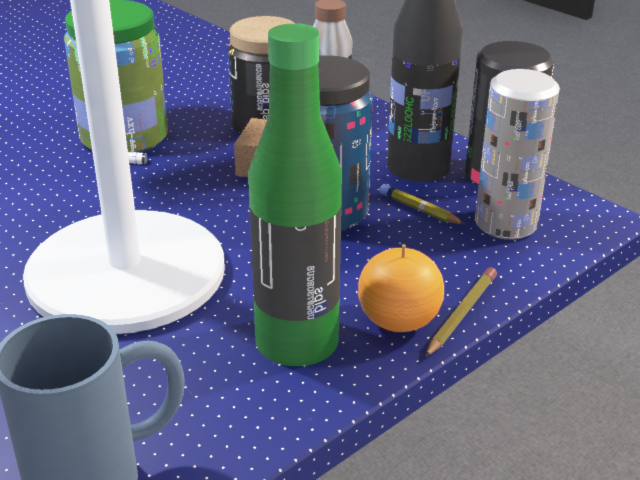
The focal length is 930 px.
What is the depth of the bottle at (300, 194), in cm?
58.6
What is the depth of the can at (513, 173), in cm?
76.0
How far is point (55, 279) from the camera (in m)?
0.71
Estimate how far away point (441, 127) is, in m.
0.84
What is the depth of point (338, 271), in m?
0.63
